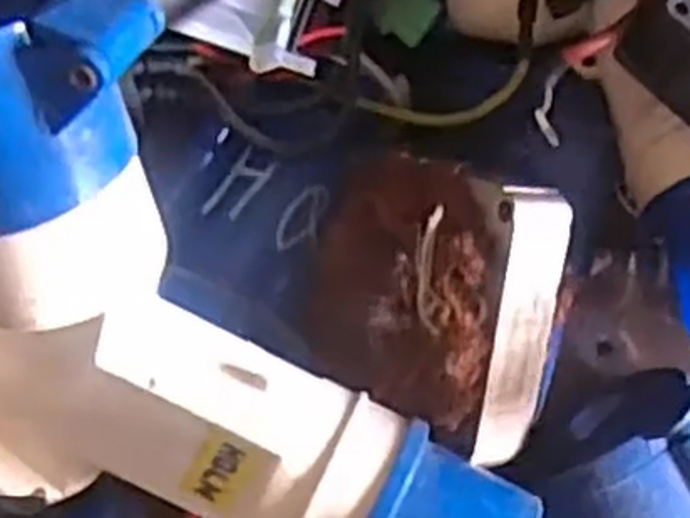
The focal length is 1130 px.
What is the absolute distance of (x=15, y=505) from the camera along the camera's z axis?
31.5 centimetres

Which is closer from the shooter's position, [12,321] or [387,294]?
[12,321]

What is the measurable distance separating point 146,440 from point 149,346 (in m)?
0.05

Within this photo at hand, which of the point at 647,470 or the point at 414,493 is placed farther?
the point at 647,470

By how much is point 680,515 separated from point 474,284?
9.1 cm

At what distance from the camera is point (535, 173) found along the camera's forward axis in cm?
35.8

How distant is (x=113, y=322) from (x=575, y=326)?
0.23 m

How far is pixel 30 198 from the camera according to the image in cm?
24.3

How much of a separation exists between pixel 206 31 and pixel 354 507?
123 mm

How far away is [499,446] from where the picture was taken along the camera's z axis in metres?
0.31

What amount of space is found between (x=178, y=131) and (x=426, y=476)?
12.7 cm

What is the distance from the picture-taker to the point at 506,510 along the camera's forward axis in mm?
287

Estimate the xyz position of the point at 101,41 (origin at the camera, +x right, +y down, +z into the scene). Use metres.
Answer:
(-0.047, -0.042, 0.228)

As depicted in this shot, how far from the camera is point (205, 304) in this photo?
317 millimetres

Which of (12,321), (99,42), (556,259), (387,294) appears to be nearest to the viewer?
(99,42)

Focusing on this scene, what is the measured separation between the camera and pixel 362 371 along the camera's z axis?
13.79 inches

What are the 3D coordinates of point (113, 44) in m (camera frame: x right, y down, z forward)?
(-0.045, -0.042, 0.229)

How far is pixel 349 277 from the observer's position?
1.128ft

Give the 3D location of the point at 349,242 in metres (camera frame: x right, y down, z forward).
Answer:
(0.002, -0.005, 0.340)

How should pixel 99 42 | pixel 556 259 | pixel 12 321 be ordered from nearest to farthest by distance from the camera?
1. pixel 99 42
2. pixel 12 321
3. pixel 556 259

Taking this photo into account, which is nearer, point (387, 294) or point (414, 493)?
point (414, 493)

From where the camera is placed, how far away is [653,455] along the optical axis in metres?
0.31

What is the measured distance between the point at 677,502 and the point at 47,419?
0.18 metres
